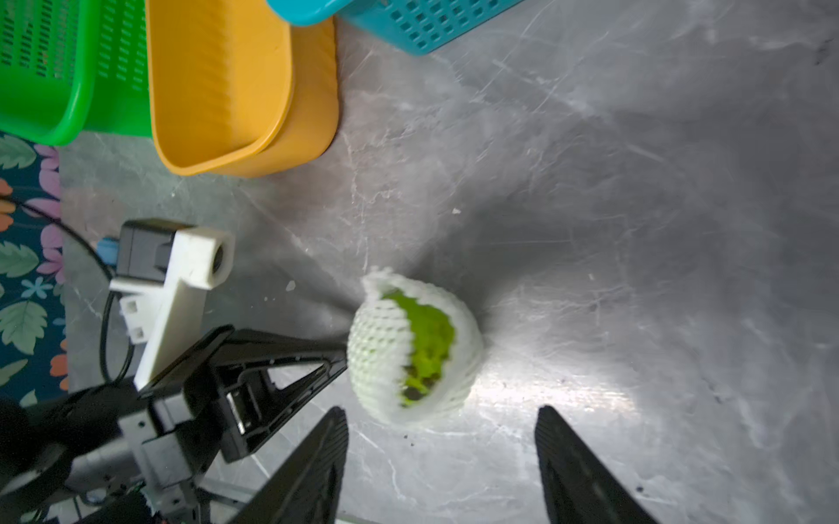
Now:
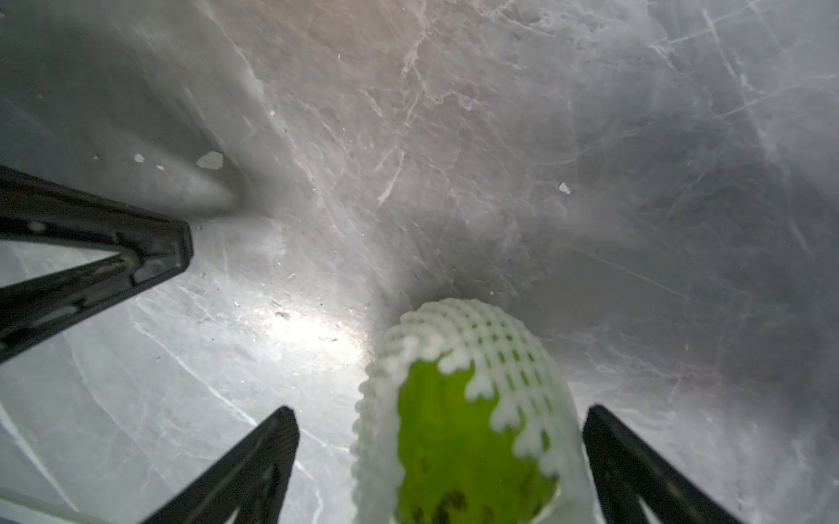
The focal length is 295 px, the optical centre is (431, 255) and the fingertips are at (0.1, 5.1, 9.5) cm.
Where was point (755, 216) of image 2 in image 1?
[596, 157]
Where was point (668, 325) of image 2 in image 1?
[568, 266]
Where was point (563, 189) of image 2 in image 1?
[456, 212]
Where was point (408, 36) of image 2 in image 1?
[348, 178]
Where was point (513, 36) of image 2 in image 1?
[396, 146]
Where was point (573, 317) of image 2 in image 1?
[498, 290]
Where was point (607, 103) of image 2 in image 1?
[460, 148]
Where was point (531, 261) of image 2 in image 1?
[455, 265]
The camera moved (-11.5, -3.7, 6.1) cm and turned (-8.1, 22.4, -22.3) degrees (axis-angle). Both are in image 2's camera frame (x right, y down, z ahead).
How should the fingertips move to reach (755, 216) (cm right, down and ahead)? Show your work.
Same point in image 1: (596, 157)
Lens distortion: small
Corrected for the turn = (596, 157) rotated by (8.1, -22.4, 22.3) degrees = (501, 170)
Shift in x = 501 − 755 = -254 px
Pixels from centre = 501 − 431 = 70 px
Depth = (focal length × move right − pixels from centre × move ahead) / shift = (295 × (-11.5) − 70 × 6.1) / (-254) = (-3392.5 − 427) / (-254) = -3819.5 / (-254) = 15.0 cm
Right of the camera ≈ 16.5 cm
Down from the camera ≈ -1.8 cm
From the fingertips = (right, down, depth) − fingertips = (16.5, -1.8, 15.0) − (0.1, 5.1, 9.5) = (16.4, -6.9, 5.5) cm
Would the fingertips close on that exact spot? no
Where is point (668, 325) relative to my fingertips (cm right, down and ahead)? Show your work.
Same point in image 1: (568, 266)
Lens distortion: small
Corrected for the turn = (568, 266) rotated by (8.1, -22.4, 22.3) degrees = (441, 251)
Shift in x = 441 − 668 = -227 px
Pixels from centre = 441 − 431 = 10 px
Depth = (focal length × move right − pixels from centre × move ahead) / shift = (295 × (-11.5) − 10 × 6.1) / (-227) = (-3392.5 − 61) / (-227) = -3453.5 / (-227) = 15.2 cm
Right of the camera ≈ 12.2 cm
Down from the camera ≈ 3.4 cm
From the fingertips = (right, down, depth) − fingertips = (12.2, 3.4, 15.2) − (0.1, 5.1, 9.5) = (12.1, -1.7, 5.7) cm
Would the fingertips close on that exact spot? no
